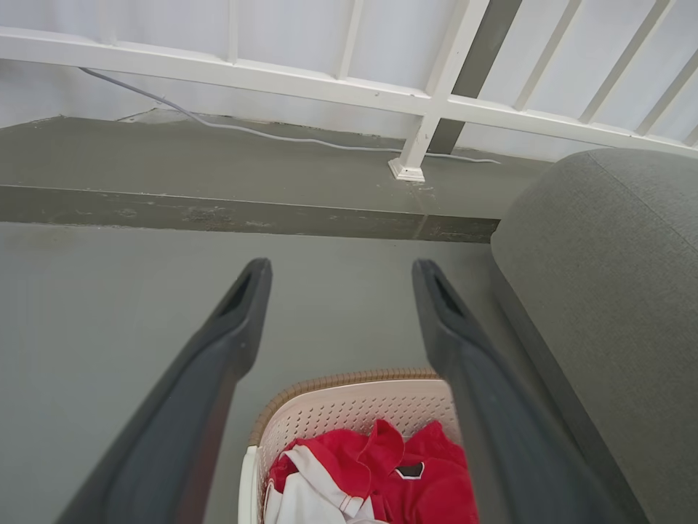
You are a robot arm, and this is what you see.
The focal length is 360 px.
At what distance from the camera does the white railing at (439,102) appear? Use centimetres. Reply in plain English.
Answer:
The camera is separated from the white railing at (439,102) by 69.7 centimetres.
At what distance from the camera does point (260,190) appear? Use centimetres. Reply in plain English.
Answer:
The camera is separated from point (260,190) by 65.0 centimetres.
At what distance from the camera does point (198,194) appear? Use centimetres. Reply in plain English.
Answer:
The camera is separated from point (198,194) by 59.8 centimetres.
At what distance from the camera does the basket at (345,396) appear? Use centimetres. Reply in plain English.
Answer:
The camera is separated from the basket at (345,396) by 38.6 centimetres.
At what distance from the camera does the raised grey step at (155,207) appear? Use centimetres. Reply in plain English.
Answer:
The camera is separated from the raised grey step at (155,207) by 58.5 centimetres.
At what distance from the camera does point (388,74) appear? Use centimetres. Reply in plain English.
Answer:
The camera is separated from point (388,74) by 88.3 centimetres.
